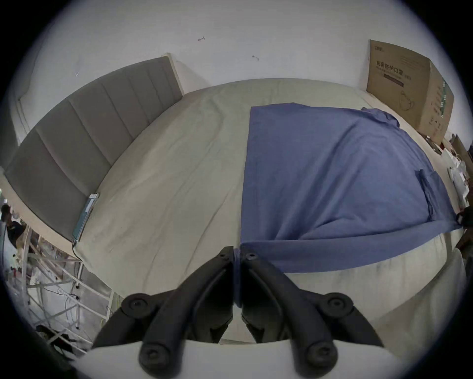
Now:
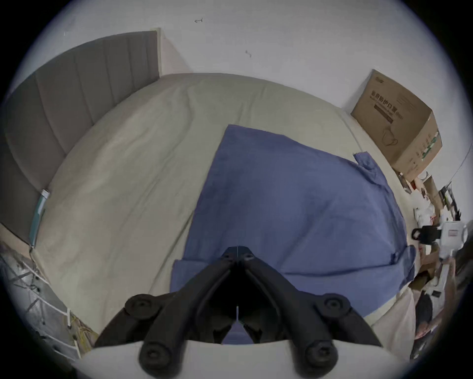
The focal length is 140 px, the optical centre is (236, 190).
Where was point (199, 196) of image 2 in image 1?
[241, 165]
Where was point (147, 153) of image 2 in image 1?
[190, 147]
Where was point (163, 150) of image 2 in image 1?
[204, 142]
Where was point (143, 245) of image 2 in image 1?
[194, 210]
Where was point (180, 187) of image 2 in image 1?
[224, 163]
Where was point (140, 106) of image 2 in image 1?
[173, 119]
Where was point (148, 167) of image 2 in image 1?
[194, 155]
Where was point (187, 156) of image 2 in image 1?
[225, 142]
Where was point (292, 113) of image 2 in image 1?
[309, 98]
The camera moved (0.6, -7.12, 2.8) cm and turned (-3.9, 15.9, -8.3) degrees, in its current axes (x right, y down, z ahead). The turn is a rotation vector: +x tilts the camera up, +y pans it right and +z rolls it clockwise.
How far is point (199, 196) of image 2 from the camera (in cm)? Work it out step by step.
Match in image 1: (241, 165)
Lens distortion: small
Corrected for the turn = (241, 165) rotated by (3.9, -15.9, 8.3) degrees = (206, 152)
Disparity in y = 152 - 196 = -44 px
Pixels from centre = 152 - 190 = -38 px
Depth = (focal length · move down - pixels from centre · move ahead) / disparity = (140 · (-7.12) - (-38) · 2.8) / (-44) = (-996.8 - (-106.4)) / (-44) = -890.4 / (-44) = 20.2 cm
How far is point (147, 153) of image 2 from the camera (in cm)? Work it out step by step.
Match in image 1: (190, 147)
Lens distortion: too large to triangulate
Depth ≈ 24.0 cm
